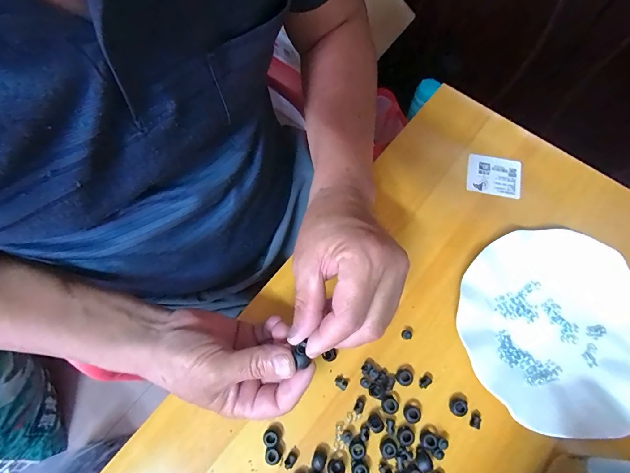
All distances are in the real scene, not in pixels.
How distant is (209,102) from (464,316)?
11.59 inches

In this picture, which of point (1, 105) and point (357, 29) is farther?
point (357, 29)

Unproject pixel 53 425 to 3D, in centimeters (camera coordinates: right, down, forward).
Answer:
(-57.1, 41.2, 72.0)

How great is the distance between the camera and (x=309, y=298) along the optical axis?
0.776 feet

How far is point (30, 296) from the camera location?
0.906 ft

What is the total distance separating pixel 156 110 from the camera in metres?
0.217

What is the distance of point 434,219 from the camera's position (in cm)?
37.8

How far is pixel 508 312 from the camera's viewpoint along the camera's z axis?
33.6 cm

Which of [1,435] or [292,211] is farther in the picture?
[1,435]

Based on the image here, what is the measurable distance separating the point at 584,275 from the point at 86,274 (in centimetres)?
48.9

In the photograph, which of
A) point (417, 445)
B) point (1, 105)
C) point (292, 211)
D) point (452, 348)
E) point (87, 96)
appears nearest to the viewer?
point (1, 105)

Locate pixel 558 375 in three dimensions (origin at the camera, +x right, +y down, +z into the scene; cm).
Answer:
(22.7, 12.9, 31.6)

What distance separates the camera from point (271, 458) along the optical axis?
295 millimetres

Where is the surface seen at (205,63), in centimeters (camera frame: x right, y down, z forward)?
(-7.3, -11.5, 22.5)

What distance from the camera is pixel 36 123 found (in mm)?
168

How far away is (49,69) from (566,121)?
854 mm

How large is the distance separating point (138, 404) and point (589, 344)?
2.776 feet

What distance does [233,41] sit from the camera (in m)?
0.230

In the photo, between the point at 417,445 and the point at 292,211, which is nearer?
the point at 417,445

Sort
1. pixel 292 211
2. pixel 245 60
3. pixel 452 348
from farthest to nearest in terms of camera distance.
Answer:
pixel 292 211, pixel 452 348, pixel 245 60

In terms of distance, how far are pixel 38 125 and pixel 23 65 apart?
2.7 cm

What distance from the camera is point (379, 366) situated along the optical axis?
32.7cm

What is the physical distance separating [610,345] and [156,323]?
41.1 centimetres
